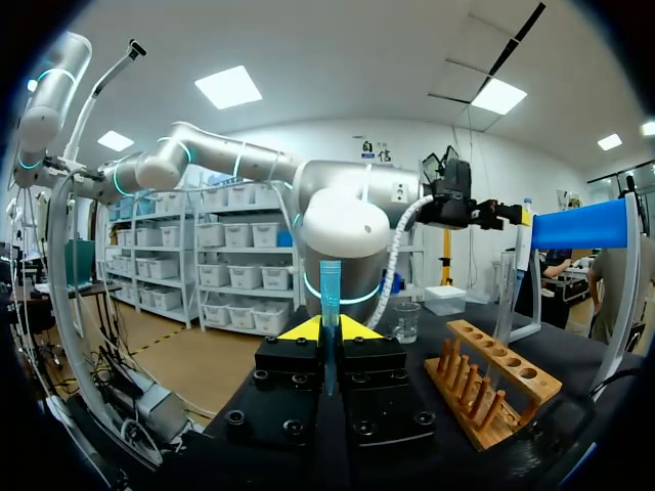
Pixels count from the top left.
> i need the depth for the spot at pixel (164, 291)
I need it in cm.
about 220 centimeters
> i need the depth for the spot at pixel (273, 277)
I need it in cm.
about 199 centimeters
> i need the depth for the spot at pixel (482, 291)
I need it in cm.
about 229 centimeters
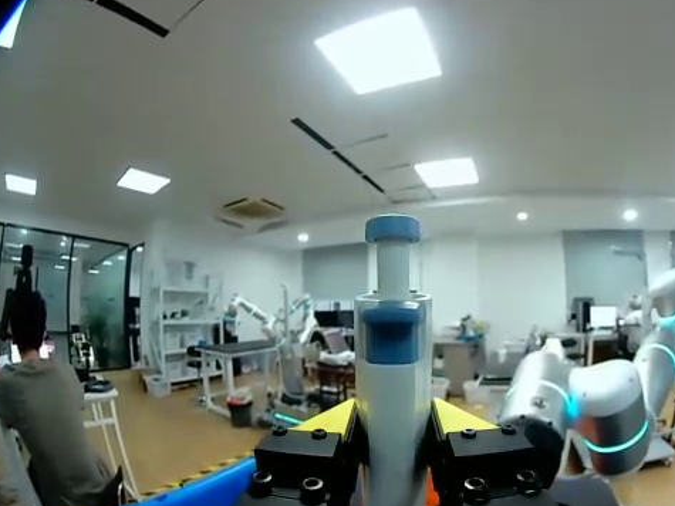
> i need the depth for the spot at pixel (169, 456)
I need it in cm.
about 172 centimeters
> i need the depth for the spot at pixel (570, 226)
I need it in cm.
about 390 centimeters
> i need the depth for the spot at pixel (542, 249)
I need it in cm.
about 429 centimeters
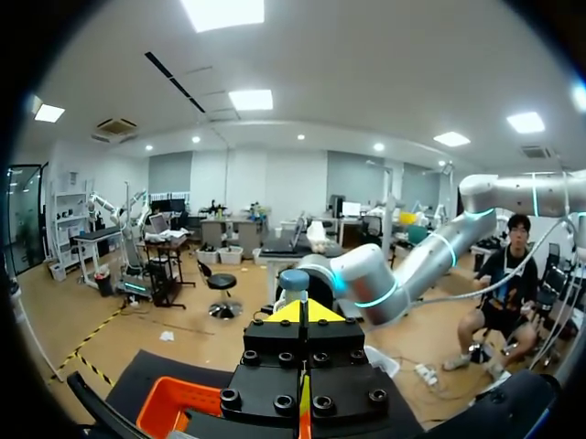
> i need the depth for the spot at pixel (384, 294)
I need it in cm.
about 33 centimeters
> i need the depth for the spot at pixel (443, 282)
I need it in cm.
about 258 centimeters
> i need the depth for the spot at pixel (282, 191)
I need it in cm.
about 481 centimeters
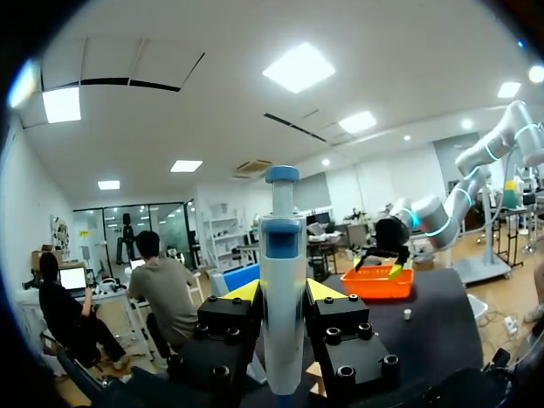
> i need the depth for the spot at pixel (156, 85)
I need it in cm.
about 131 centimeters
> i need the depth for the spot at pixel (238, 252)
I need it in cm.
about 380 centimeters
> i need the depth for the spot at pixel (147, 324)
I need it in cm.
about 111 centimeters
